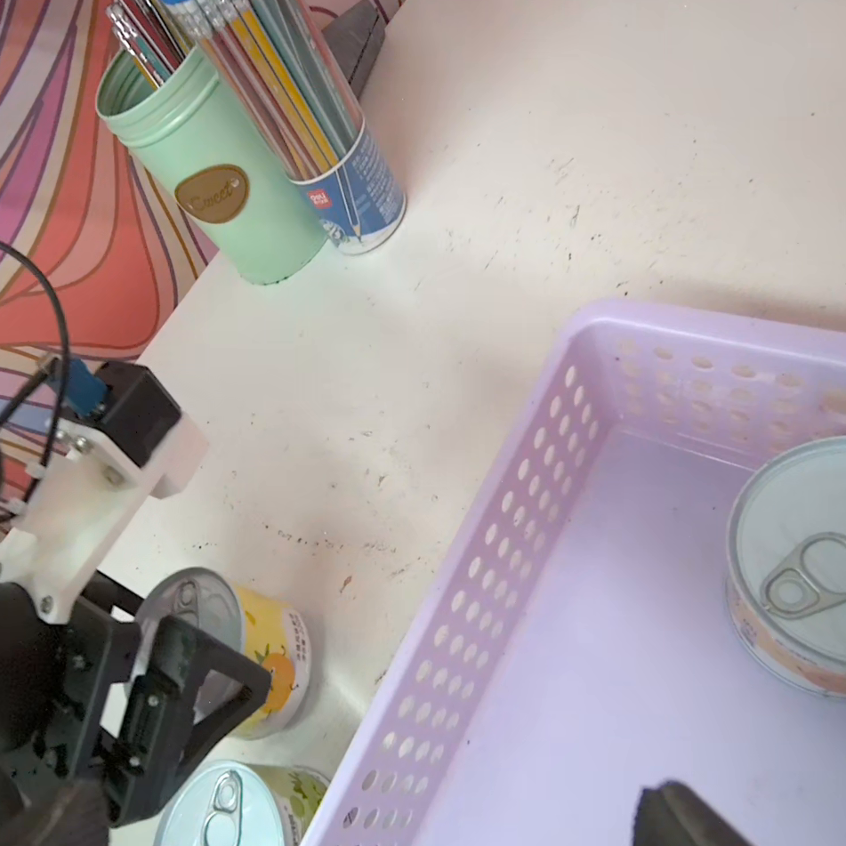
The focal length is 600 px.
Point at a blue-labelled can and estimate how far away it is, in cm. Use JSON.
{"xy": [358, 199], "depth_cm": 43.0}
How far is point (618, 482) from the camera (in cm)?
30.4
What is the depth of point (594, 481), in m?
0.310
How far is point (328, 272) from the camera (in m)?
0.479
